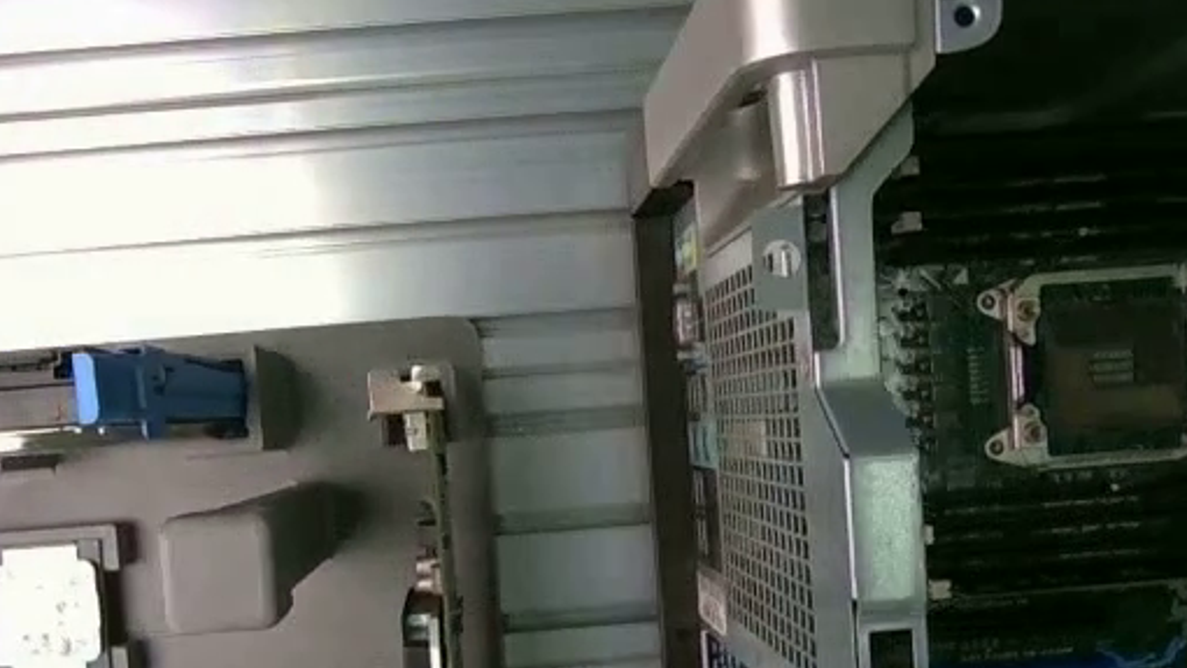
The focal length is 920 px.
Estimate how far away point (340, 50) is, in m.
0.366
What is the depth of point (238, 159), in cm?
36.7
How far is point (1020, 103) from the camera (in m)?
0.326
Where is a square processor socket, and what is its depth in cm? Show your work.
Location: (1113, 352)
Edges: (1101, 271), (1113, 462)
Apparent span = sqrt((1113 - 1101)**2 + (462 - 271)**2) = 191 px
Physical span ~ 7.4 cm
Distance = focal length * physical span / apparent span = 920 * 7.4 / 191 = 35.6 cm
